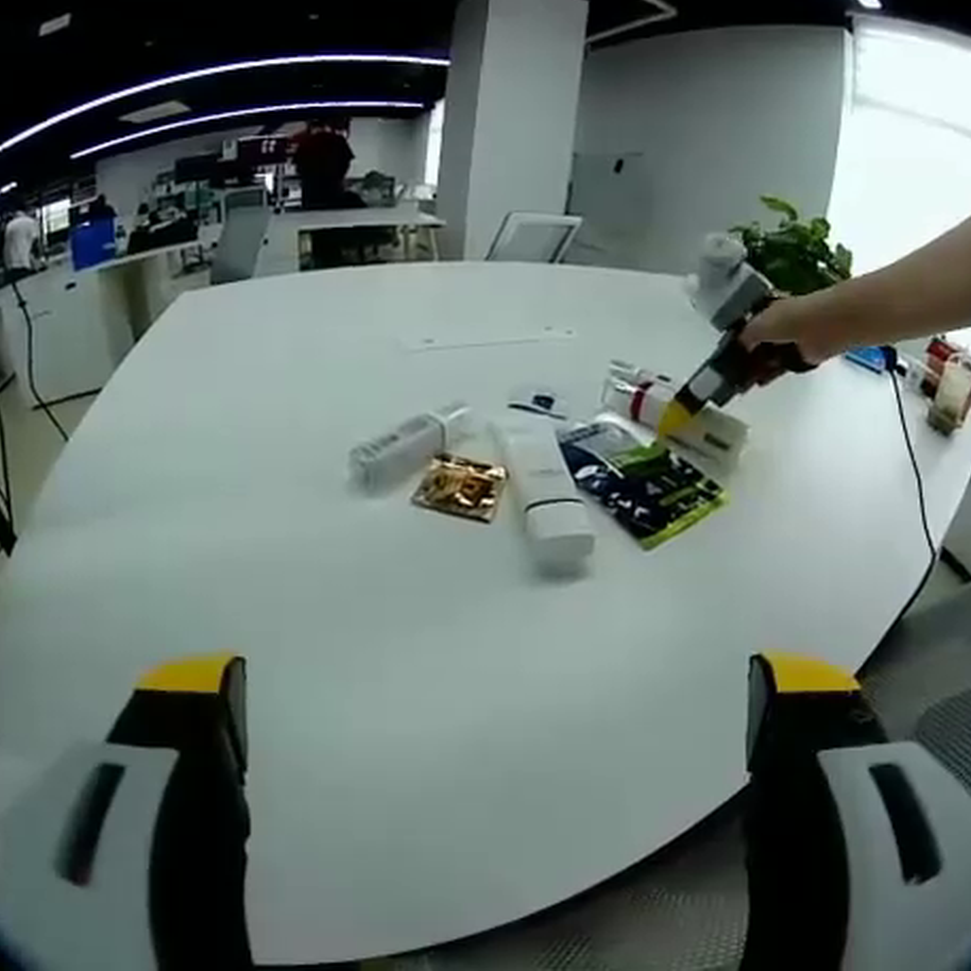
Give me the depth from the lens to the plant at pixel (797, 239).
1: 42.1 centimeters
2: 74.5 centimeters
2
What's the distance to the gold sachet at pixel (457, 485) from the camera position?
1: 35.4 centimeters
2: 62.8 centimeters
1
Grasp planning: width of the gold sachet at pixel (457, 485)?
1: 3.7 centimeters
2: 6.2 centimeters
2
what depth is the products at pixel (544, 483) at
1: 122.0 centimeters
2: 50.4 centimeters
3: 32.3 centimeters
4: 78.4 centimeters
3
